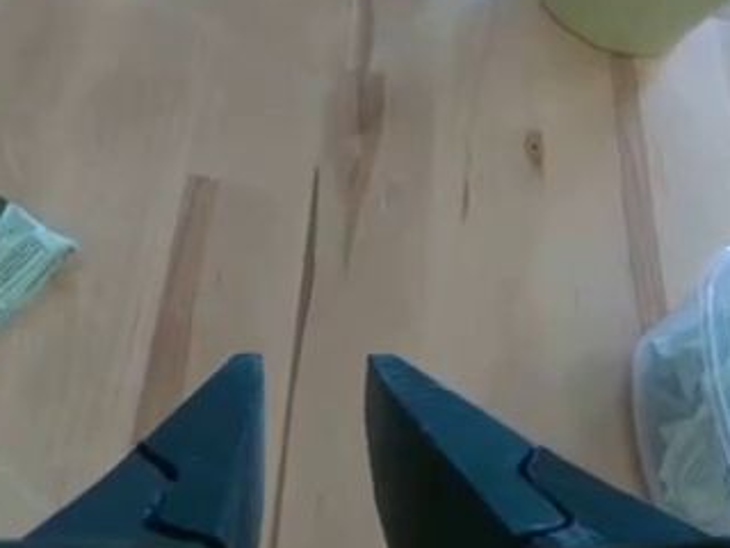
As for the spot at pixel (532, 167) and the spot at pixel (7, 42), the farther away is the spot at pixel (532, 167).
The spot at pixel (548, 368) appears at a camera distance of 25.5 centimeters.
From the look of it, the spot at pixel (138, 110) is 25.5 centimeters from the camera.
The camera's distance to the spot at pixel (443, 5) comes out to 32.0 centimeters.
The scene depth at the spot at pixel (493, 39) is 31.9 centimeters.
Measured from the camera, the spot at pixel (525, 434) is 24.2 centimeters away.
